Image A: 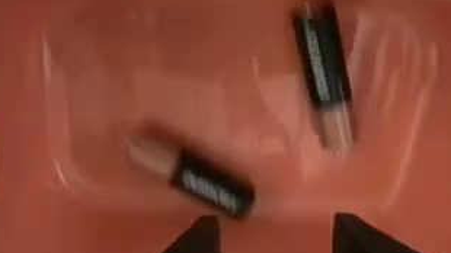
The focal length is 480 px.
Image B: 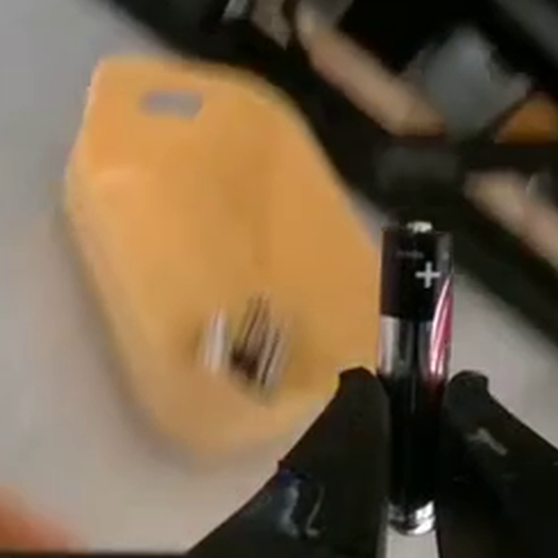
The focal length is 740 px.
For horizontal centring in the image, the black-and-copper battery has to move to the left.
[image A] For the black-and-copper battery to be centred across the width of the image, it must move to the left.
